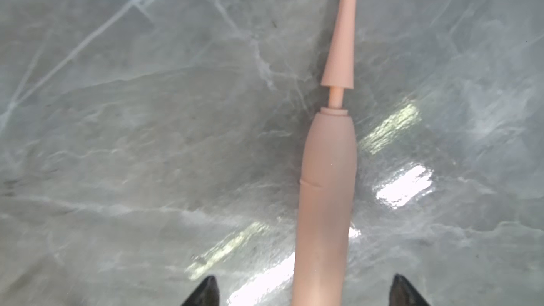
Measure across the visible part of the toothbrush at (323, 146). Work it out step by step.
Actual size ≈ 2.1 cm
Edge pixels: (305, 145), (356, 150)
Size in the image = √((356 - 305)² + (150 - 145)²) = 51 px
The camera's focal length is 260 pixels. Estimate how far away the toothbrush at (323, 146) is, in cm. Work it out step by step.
Depth = focal length × actual size / size in the image = 260 × 2.1 / 51 = 10.7 cm
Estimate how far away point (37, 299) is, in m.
0.148
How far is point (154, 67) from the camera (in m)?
0.121
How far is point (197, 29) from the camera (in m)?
0.118
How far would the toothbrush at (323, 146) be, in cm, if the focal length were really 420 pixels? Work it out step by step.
Depth = focal length × actual size / size in the image = 420 × 2.1 / 51 = 17.3 cm
